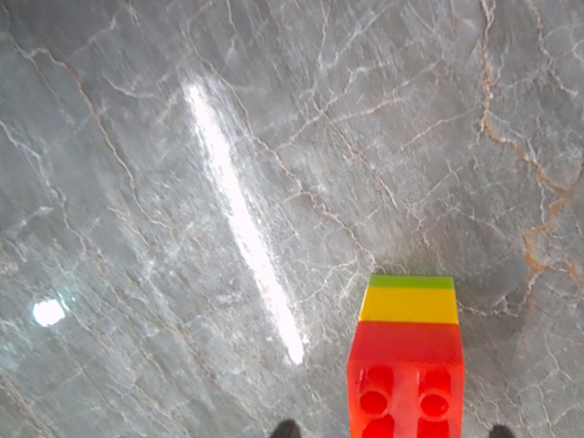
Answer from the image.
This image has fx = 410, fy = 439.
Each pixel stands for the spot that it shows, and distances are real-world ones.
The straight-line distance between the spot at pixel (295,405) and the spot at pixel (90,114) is 13.0 cm.
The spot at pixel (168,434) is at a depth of 20.2 cm.
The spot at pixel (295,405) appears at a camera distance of 17.8 cm.
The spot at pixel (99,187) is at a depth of 17.0 cm.
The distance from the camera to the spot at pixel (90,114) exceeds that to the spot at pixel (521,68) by 4.8 cm.
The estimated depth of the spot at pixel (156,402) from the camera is 19.7 cm.
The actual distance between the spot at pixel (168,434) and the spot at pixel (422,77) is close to 18.0 cm.
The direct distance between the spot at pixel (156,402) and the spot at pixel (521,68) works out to 19.3 cm.
